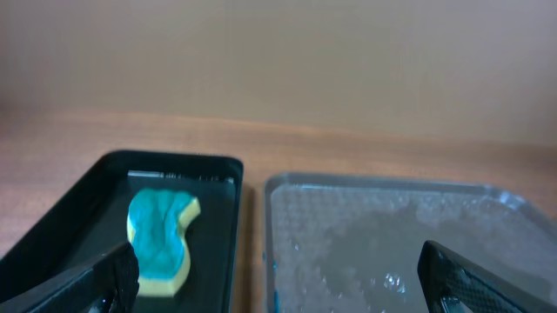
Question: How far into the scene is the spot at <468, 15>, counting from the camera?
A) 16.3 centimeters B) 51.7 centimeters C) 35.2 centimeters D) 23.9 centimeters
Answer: B

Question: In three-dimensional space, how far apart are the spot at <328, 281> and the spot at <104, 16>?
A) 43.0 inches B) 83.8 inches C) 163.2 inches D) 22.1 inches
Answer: D

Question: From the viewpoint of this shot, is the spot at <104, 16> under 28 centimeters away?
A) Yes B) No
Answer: B

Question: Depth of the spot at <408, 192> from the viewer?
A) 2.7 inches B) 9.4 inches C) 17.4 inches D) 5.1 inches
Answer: C

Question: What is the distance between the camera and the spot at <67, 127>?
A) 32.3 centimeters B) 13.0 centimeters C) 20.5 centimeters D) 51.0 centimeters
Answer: D

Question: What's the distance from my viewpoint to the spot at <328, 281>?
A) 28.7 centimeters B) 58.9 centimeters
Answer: A

